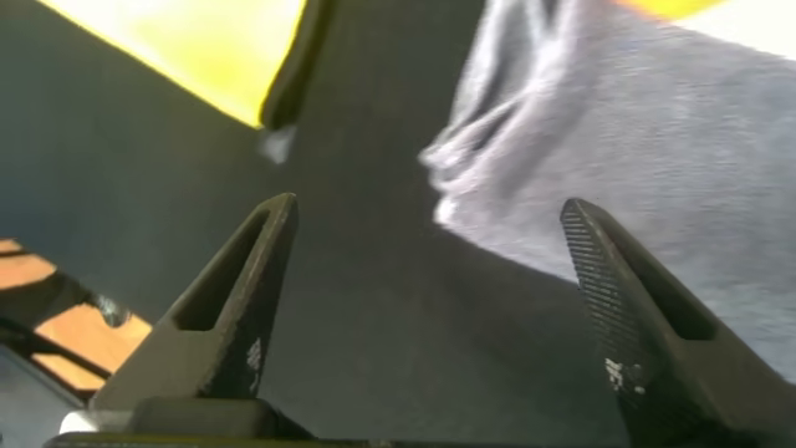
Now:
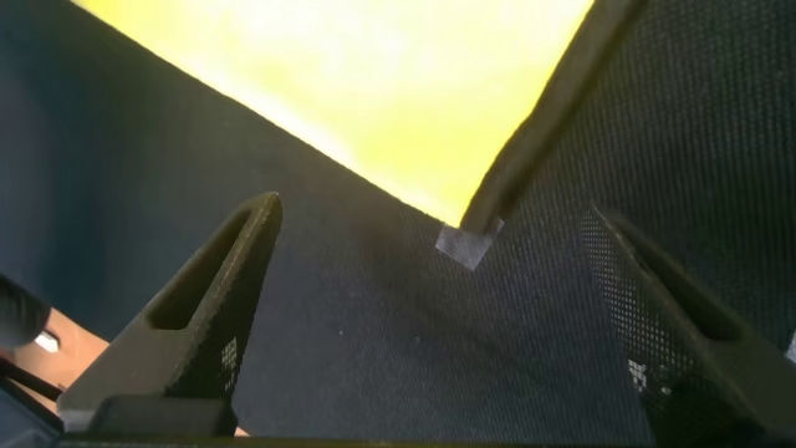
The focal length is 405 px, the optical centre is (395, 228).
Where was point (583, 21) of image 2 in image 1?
out of view
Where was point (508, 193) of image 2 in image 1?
[289, 103]
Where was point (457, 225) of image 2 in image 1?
[257, 123]
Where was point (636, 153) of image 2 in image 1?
[357, 71]
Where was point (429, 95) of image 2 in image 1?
[233, 38]
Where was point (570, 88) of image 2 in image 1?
[312, 30]
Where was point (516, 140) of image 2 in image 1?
[286, 65]
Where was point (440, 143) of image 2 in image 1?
[243, 69]
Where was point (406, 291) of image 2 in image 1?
[243, 185]
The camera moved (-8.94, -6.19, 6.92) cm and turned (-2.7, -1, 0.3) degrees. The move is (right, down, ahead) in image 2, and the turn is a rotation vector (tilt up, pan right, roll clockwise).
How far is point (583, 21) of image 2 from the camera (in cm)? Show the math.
Match in image 1: out of view, so can't triangulate
Estimated depth ~ 11.1 cm
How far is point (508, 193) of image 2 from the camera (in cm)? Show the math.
Match in image 1: (289, 103)
Lens distortion: small
Without the rotation = (289, 103) rotated by (2.7, 1, -0.3) degrees = (294, 83)
Disparity in x = 294 - 508 = -214 px
Pixels from centre = 294 - 395 = -101 px
Depth = (focal length * move right - pixels from centre * move ahead) / disparity = (405 * (-8.94) - (-101) * 6.92) / (-214) = (-3620.7 - (-698.92)) / (-214) = -2921.78 / (-214) = 13.7 cm
